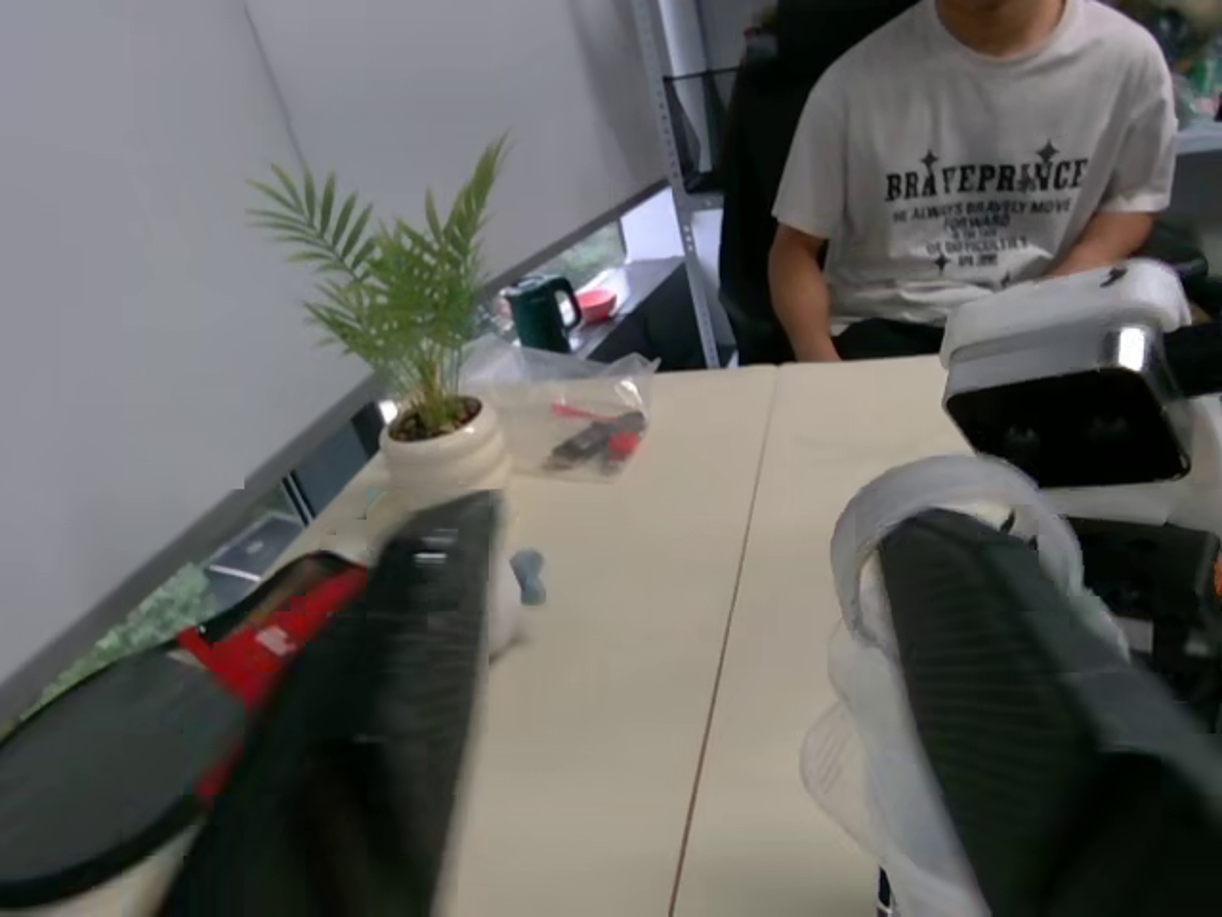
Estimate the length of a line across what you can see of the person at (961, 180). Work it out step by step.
Actual span ≈ 51.7 cm
Opposite edges: (783, 180), (1171, 180)
Span in the image = 1171 - 783 = 388 px
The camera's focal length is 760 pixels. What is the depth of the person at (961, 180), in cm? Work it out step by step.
Distance = focal length * actual span / span in the image = 760 * 51.7 / 388 = 101.3 cm
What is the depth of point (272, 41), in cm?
84.1
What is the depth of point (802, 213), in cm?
109.2
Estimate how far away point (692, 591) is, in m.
0.48
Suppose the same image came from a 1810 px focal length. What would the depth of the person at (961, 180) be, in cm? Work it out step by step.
Distance = focal length * actual span / span in the image = 1810 * 51.7 / 388 = 241.2 cm
